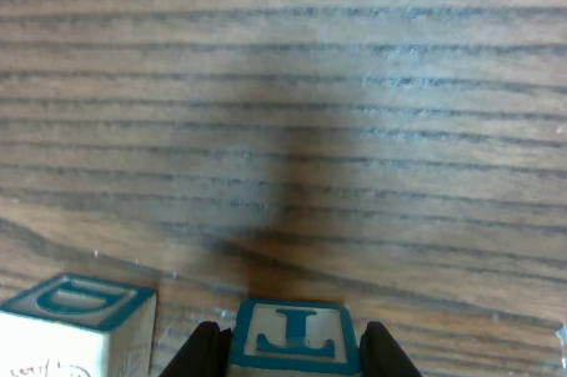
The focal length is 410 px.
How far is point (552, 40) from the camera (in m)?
0.10
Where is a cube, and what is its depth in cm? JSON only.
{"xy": [295, 361], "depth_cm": 7.9}
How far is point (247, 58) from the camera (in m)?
0.11
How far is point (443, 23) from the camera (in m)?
0.10
